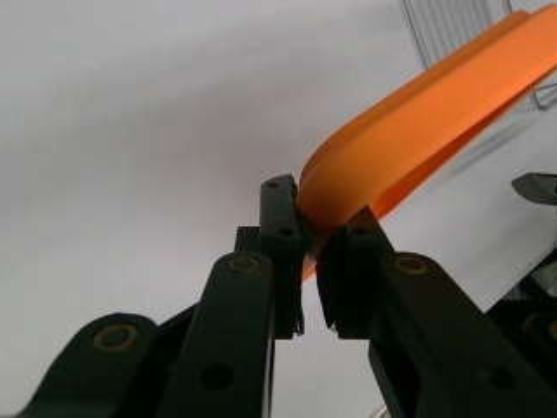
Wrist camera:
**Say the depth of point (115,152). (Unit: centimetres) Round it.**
20 cm from the camera.

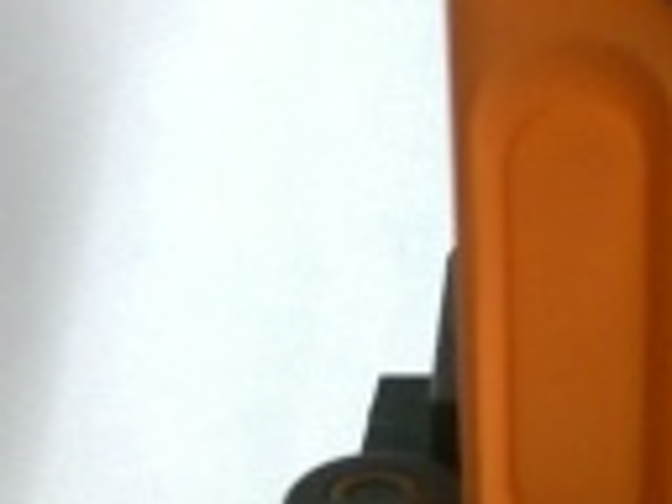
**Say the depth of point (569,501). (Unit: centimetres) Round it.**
6 cm from the camera.

